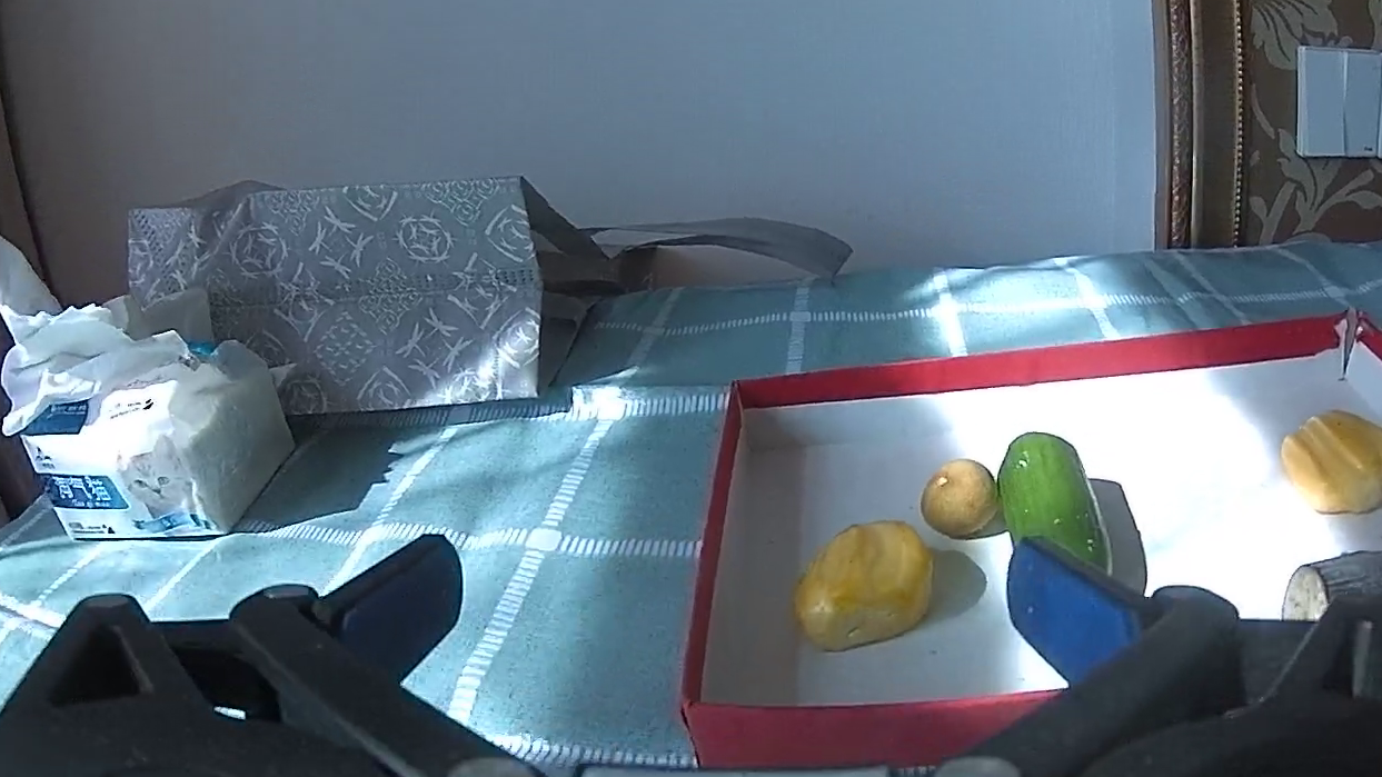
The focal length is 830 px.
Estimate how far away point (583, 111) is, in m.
0.684
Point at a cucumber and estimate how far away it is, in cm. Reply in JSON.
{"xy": [1042, 485], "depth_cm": 26.3}
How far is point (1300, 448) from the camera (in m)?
0.275
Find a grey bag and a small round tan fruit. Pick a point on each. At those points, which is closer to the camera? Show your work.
Grey bag: at (430, 294), depth ≈ 43.4 cm
Small round tan fruit: at (962, 495), depth ≈ 28.2 cm
Comparison: 28.2 < 43.4
Closer: small round tan fruit
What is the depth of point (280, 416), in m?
0.410
